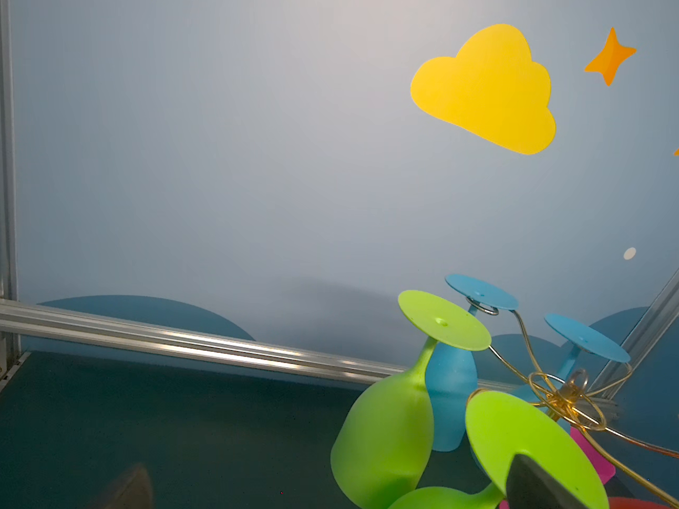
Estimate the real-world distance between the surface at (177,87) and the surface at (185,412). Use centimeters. 41.4 cm
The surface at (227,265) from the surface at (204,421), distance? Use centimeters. 21.7 cm
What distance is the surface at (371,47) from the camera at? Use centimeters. 46.5 cm
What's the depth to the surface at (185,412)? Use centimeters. 50.6 cm
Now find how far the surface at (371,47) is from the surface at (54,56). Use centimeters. 36.7 cm
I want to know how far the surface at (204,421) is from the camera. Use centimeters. 50.5 cm
